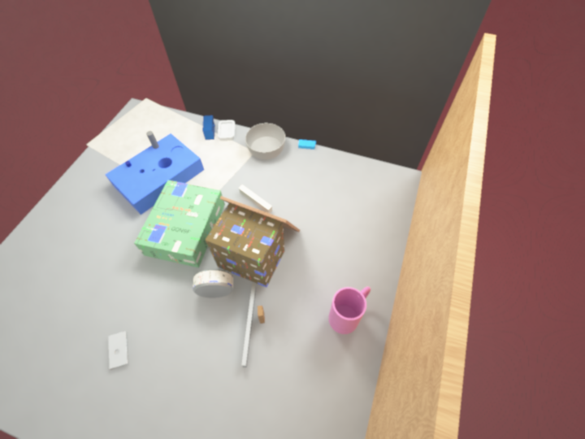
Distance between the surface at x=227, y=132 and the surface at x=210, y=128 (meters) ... 0.060 metres
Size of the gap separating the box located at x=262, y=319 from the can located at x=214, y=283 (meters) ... 0.072 metres
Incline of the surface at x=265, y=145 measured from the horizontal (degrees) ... 0°
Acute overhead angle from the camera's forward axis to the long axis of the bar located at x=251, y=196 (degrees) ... 48°
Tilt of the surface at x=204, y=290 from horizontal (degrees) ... 90°
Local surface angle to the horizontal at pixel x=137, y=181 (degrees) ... 0°
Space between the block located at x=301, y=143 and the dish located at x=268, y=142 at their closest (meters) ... 0.040 metres
